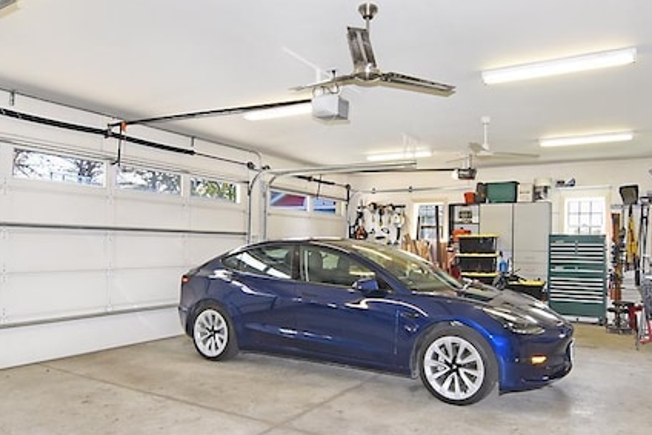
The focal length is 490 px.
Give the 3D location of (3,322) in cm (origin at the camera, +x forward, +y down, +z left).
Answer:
(509, 104, 312)

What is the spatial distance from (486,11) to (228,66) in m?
2.22

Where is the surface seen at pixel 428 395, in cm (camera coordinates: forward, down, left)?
(389, 146, -84)

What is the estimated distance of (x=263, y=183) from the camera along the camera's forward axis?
27.1ft

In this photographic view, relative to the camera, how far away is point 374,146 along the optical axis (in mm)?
7768

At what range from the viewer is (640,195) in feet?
25.5

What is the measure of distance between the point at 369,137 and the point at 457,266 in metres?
3.05

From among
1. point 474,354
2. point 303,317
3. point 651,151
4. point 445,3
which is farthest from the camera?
point 651,151

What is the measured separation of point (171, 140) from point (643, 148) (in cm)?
686

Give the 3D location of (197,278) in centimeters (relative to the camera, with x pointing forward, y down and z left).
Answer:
(531, 66, 133)

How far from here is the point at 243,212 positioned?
26.3ft

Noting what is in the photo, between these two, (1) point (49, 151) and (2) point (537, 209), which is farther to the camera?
(2) point (537, 209)

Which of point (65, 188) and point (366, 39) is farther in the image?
point (65, 188)

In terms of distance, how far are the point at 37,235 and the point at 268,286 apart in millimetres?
2557

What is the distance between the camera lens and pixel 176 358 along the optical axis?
5381 millimetres

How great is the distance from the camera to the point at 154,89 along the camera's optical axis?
511cm

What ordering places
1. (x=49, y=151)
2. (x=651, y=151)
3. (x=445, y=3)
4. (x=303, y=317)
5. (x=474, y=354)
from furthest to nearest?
1. (x=651, y=151)
2. (x=49, y=151)
3. (x=303, y=317)
4. (x=474, y=354)
5. (x=445, y=3)

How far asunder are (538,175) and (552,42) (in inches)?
230

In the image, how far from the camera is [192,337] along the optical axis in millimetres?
5358

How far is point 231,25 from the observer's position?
347 centimetres

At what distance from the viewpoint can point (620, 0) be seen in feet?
9.22

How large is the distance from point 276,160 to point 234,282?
4072 millimetres
